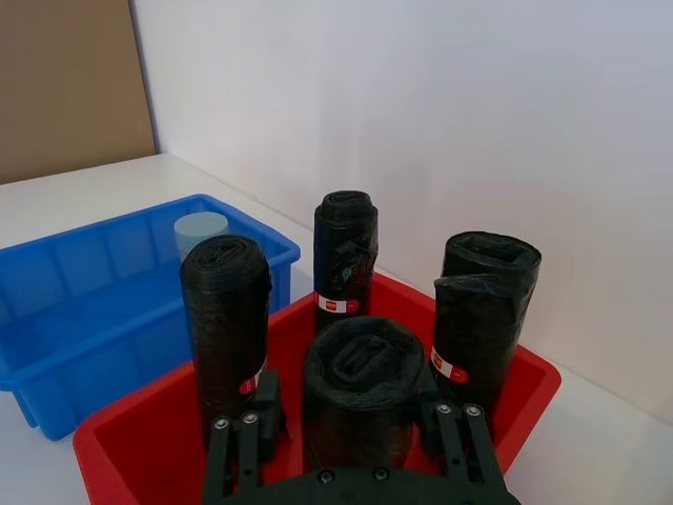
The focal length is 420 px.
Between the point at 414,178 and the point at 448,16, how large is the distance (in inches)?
5.64

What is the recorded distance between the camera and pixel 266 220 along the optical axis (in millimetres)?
592

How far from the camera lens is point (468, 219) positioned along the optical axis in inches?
15.25

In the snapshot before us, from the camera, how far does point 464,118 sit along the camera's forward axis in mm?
356

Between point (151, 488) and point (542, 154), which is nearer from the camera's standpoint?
point (151, 488)

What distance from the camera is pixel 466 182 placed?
0.38 m

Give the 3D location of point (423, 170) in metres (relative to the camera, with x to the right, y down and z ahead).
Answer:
(0.086, -0.080, 0.404)

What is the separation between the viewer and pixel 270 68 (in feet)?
1.67

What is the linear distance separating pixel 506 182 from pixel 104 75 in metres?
0.69

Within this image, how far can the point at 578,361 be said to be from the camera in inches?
14.11

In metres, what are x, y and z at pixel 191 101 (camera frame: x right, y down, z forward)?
(-0.232, -0.247, 0.671)

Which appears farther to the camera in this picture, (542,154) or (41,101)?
(41,101)

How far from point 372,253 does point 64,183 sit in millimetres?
621

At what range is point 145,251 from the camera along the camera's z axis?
1.469 ft

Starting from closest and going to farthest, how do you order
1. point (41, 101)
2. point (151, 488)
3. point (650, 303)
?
point (151, 488) < point (650, 303) < point (41, 101)

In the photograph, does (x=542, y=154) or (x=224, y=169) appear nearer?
(x=542, y=154)

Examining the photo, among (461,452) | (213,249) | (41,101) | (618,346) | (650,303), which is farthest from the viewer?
(41,101)

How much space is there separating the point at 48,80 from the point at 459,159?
65.6 centimetres

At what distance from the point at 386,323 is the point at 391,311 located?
18.7 centimetres

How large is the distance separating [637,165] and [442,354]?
0.19m

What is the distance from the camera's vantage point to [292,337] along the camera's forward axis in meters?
0.31

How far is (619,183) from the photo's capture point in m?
0.29

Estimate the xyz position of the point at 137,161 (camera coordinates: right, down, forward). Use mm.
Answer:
(-360, -167, 750)
